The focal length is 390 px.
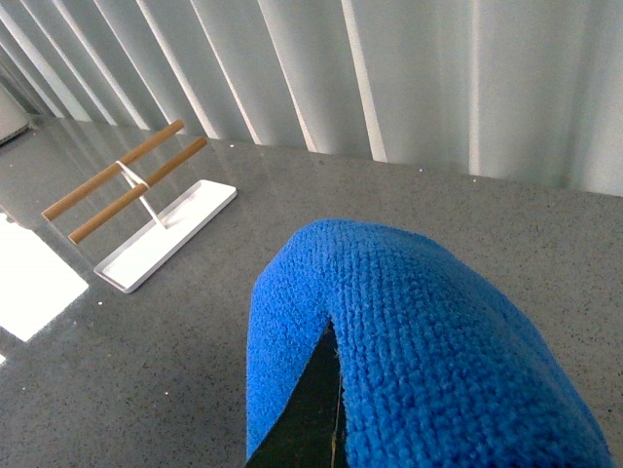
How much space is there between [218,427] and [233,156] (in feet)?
1.854

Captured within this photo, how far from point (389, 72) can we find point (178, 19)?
1.385 feet

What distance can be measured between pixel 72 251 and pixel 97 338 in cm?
27.7

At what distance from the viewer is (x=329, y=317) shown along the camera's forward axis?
8.5 centimetres

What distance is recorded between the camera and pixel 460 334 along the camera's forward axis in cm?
6.8

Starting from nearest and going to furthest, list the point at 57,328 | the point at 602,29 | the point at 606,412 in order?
1. the point at 606,412
2. the point at 602,29
3. the point at 57,328

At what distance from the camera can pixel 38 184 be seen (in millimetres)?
1042

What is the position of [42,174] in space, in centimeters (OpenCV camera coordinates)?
(-77.1, -18.6, 109.9)

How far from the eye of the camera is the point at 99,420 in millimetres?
424

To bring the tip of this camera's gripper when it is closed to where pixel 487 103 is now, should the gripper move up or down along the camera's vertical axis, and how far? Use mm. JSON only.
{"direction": "up", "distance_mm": 185}

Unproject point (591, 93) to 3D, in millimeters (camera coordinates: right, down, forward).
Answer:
(300, -157, 412)

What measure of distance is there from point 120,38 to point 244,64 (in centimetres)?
35.8

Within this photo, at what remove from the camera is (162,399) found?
420mm

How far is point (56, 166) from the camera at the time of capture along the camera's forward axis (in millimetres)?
1109

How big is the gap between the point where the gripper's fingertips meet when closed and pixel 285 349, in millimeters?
17

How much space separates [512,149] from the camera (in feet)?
1.628

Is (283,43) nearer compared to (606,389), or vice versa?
(606,389)

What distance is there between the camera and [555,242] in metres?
0.420

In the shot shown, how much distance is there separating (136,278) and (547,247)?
55.0 cm

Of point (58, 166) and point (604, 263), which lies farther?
point (58, 166)

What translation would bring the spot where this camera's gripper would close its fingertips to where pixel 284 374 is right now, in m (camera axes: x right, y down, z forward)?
(-0.015, 0.014, 0.004)

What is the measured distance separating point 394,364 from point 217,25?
2.316 ft

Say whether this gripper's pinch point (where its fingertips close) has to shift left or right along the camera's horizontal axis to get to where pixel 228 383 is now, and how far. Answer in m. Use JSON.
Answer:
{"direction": "left", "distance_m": 0.096}

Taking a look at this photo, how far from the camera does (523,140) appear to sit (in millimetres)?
485

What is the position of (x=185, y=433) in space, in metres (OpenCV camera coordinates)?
(-0.125, 0.193, 0.382)

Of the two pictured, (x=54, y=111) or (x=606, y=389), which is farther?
(x=54, y=111)

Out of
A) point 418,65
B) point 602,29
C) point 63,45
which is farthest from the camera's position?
point 63,45
